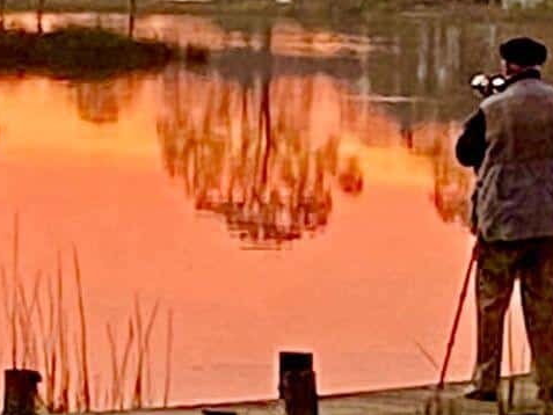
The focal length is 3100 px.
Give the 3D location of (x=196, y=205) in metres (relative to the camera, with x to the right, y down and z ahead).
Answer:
(-1.12, -0.02, 43.48)

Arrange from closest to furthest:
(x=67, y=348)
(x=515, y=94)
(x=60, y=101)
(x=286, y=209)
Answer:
(x=515, y=94) → (x=67, y=348) → (x=286, y=209) → (x=60, y=101)

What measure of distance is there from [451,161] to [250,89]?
26.3m

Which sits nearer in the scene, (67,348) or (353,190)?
(67,348)

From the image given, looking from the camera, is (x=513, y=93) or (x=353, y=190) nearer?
(x=513, y=93)

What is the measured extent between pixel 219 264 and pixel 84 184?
39.8ft

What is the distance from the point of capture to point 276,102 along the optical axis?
2885 inches

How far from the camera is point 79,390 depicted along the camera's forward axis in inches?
845

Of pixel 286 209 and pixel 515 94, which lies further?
pixel 286 209

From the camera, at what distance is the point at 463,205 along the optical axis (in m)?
44.1

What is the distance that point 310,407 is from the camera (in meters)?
15.1

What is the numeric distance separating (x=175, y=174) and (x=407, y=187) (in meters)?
4.34

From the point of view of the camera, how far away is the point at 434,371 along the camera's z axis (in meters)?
25.1

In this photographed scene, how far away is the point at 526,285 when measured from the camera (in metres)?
16.5

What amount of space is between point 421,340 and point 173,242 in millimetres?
10154

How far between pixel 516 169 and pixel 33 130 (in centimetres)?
4452

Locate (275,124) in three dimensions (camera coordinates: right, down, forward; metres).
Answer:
(-0.02, -1.70, 63.45)

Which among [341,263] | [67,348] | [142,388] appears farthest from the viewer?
[341,263]

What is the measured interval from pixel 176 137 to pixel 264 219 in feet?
59.3

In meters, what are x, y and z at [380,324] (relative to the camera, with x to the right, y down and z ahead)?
(0.98, 1.09, 29.09)

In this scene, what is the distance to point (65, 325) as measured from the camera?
27183 millimetres

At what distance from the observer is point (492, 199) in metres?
16.1

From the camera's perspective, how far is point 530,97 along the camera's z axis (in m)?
15.8
